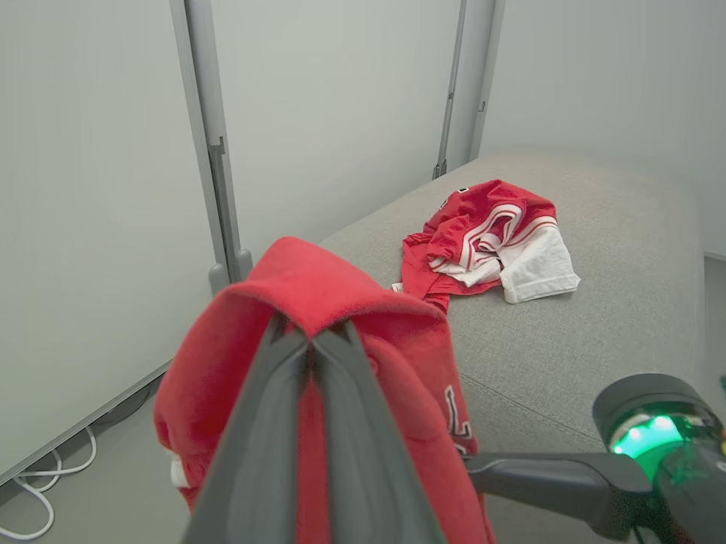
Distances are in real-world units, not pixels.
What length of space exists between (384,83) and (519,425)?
3.203 ft

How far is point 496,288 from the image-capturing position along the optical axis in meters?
0.506

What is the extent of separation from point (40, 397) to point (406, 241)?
0.654 meters

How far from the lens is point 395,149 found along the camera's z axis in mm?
1244

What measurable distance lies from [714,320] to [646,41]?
785 mm

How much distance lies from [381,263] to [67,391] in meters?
0.583

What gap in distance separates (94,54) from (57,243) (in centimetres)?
28.2

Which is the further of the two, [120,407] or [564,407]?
[120,407]

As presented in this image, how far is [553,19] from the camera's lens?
1.160 m

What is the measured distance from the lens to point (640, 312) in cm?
48.7

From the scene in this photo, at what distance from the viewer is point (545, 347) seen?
1.414ft

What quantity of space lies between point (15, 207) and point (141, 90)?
254 millimetres

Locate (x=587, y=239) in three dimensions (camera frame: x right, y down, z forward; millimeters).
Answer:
(362, -53, 630)

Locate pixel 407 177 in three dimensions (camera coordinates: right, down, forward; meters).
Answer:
(0.165, -0.354, 1.397)

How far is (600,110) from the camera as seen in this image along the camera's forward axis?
3.939ft

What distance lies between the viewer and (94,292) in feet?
1.856

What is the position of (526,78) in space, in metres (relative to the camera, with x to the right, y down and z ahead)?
(0.556, -0.659, 1.283)

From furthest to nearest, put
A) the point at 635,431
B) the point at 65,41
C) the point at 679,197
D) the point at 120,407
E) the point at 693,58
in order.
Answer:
1. the point at 693,58
2. the point at 679,197
3. the point at 120,407
4. the point at 65,41
5. the point at 635,431

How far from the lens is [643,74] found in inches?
43.28

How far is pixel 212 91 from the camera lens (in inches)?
24.98

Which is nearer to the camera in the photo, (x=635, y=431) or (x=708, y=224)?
(x=635, y=431)

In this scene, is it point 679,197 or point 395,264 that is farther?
point 679,197

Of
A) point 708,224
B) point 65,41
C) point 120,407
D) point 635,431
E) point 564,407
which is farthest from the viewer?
point 708,224
